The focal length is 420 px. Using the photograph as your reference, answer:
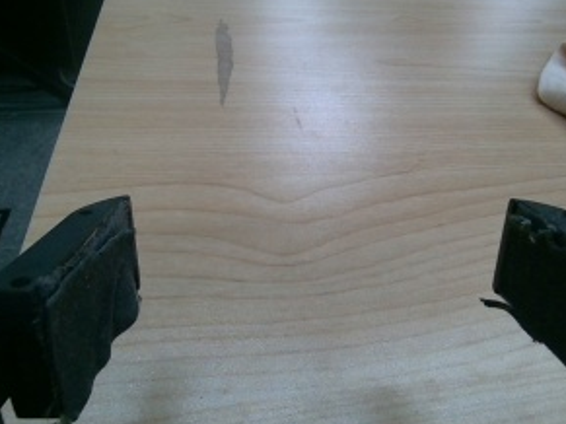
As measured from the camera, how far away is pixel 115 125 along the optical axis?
183 mm

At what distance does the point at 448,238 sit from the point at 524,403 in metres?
0.059

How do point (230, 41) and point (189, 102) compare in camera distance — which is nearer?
point (189, 102)

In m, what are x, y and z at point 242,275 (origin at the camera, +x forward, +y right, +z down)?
(0.138, -0.013, 0.021)

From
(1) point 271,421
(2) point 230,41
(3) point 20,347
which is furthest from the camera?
(2) point 230,41

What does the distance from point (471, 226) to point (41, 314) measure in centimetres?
14.7

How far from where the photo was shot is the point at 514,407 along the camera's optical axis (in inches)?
4.60

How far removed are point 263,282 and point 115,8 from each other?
21.6cm

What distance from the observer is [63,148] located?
0.170 meters

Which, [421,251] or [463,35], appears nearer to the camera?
[421,251]

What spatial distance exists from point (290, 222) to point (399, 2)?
0.229m

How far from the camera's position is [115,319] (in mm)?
85

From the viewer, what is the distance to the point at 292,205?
16.0 centimetres

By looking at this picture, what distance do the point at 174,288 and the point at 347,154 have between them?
94mm

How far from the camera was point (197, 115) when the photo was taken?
0.632 feet

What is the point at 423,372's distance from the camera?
0.398 ft

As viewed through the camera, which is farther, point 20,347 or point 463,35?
point 463,35

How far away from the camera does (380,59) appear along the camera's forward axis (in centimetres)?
24.4

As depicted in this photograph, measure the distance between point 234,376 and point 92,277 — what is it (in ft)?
0.188

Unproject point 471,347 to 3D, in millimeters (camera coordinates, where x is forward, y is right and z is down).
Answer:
(128, 57, 41)

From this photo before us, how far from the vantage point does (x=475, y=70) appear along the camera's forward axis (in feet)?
0.804

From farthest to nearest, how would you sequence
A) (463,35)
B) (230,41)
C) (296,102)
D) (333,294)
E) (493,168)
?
(463,35), (230,41), (296,102), (493,168), (333,294)

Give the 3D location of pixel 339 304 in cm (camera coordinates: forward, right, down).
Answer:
(13.4, 1.8, 2.9)
